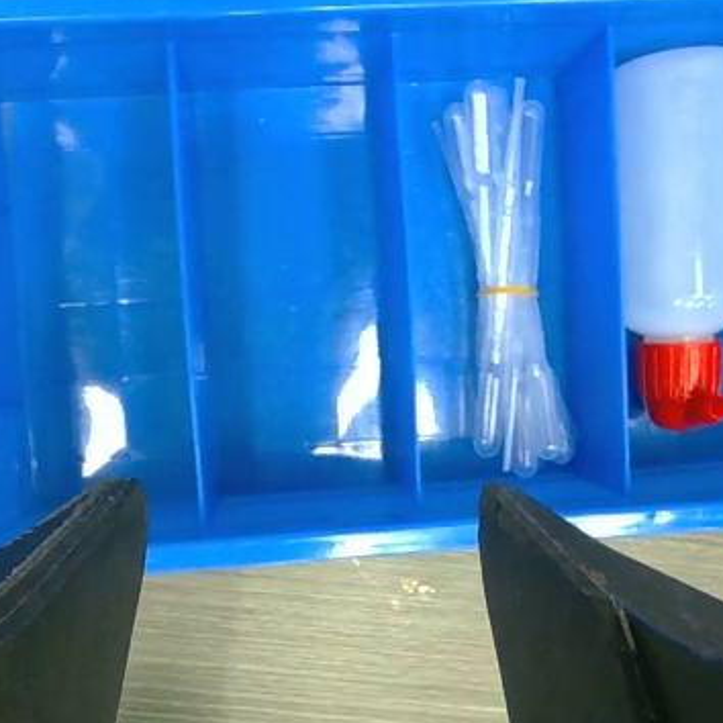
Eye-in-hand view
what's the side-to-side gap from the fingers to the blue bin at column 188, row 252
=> left 2 inches
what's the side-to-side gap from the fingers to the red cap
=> right 6 inches
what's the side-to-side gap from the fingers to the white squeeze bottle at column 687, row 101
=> right 6 inches
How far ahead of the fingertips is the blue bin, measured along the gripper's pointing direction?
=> 6 inches
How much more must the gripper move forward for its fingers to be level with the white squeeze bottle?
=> 8 inches
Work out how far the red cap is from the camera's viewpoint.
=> 13 inches
